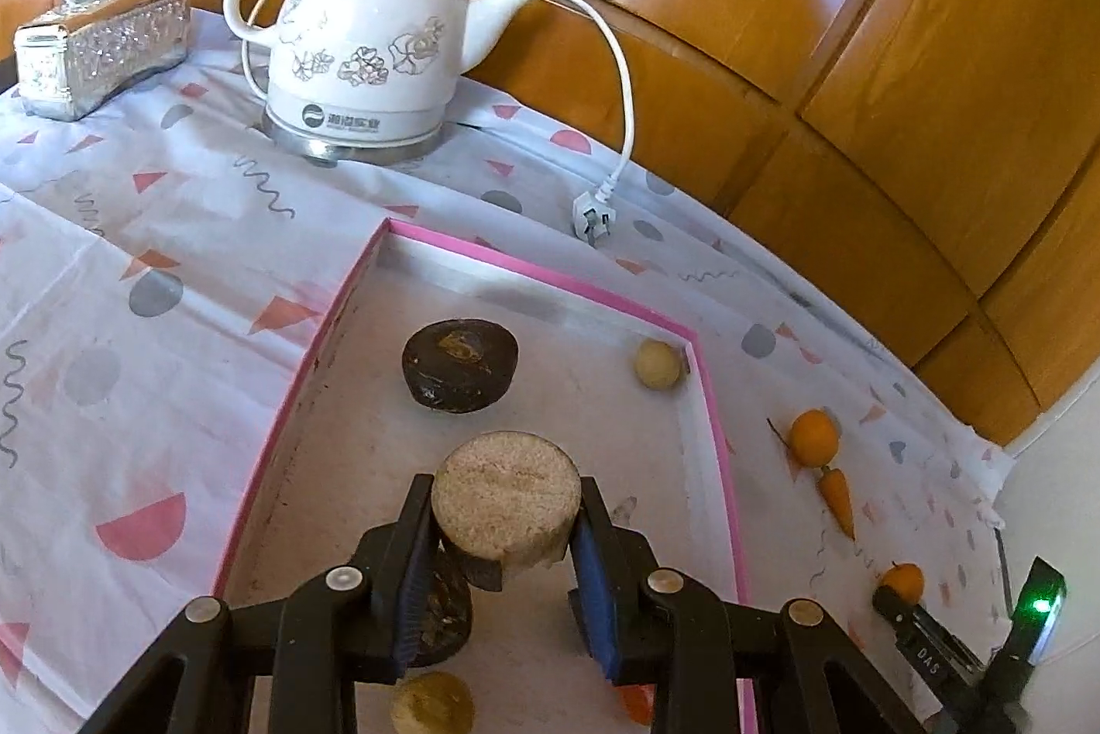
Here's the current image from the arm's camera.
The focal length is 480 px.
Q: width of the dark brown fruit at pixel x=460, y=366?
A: Around 46 millimeters.
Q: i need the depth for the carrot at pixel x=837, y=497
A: Around 264 millimeters.
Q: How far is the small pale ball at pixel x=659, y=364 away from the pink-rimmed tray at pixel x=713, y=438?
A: Around 50 millimeters.
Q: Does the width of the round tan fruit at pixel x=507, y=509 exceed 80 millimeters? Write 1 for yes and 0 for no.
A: 0
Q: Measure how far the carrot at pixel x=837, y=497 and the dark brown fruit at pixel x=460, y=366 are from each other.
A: Around 282 millimeters.
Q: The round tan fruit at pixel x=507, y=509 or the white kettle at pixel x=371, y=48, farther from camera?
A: The white kettle.
